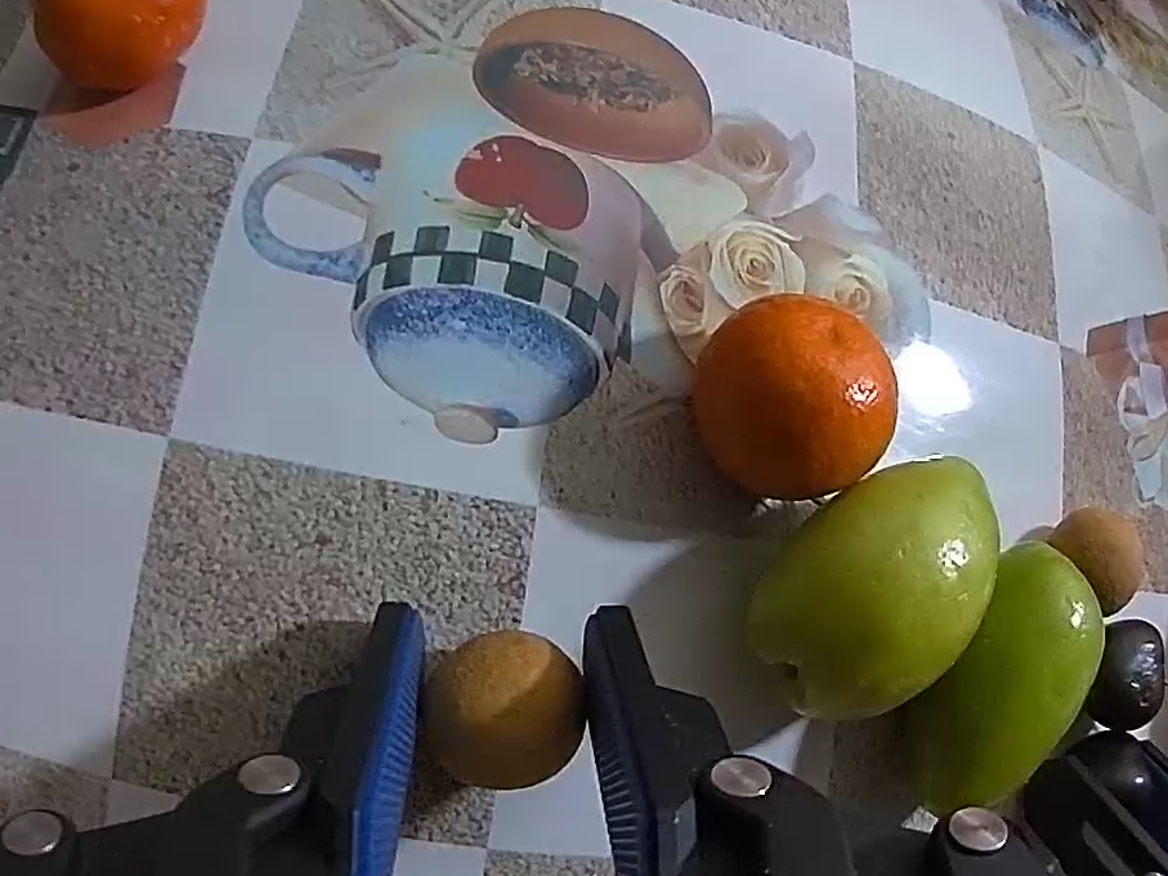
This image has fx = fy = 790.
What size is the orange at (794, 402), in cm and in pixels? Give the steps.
True span ~ 3.4 cm
Edges: (794, 295), (794, 499)
Apparent span = 499 - 295 = 204 px
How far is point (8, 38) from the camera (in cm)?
14.2
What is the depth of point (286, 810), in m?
0.070
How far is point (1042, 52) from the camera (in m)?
0.193
